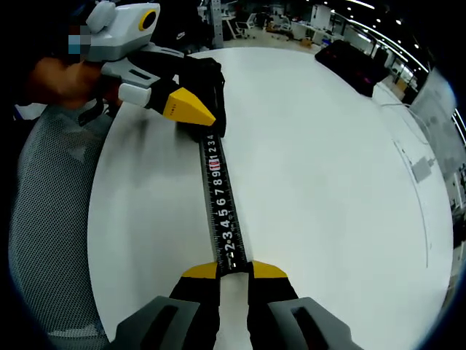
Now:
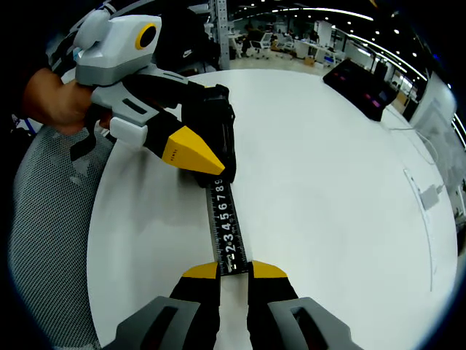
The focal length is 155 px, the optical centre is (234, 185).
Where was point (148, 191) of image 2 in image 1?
[148, 151]
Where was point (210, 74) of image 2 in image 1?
[204, 52]
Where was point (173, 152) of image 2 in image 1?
[172, 107]
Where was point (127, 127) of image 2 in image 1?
[133, 90]
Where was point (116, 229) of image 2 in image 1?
[117, 189]
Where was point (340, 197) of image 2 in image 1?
[326, 152]
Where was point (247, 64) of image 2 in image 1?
[242, 44]
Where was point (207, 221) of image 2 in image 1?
[202, 170]
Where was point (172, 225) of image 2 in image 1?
[170, 176]
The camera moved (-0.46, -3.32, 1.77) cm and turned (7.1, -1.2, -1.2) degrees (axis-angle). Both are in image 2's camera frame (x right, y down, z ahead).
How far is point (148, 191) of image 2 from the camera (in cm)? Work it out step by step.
In image 1: (148, 151)
Lens distortion: too large to triangulate
Depth: about 17.4 cm
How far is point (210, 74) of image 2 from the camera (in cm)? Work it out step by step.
In image 1: (204, 52)
Lens distortion: too large to triangulate
Depth: about 39.1 cm
